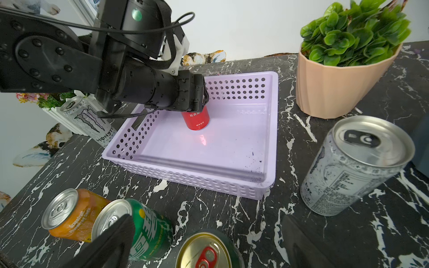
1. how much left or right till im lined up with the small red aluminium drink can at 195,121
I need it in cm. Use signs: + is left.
3.3
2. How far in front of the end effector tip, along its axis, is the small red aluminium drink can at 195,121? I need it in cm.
28.7
